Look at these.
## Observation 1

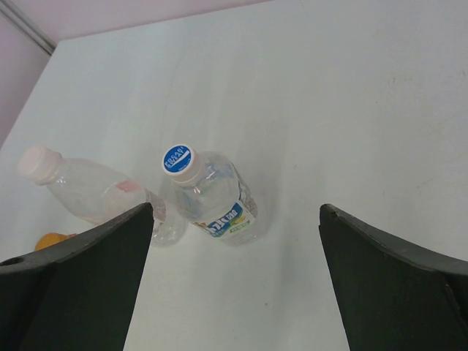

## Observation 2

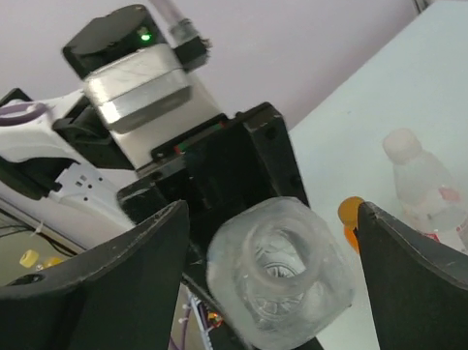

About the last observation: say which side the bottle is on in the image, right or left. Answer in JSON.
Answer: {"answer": "right"}
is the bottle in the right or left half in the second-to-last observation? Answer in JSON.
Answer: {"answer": "left"}
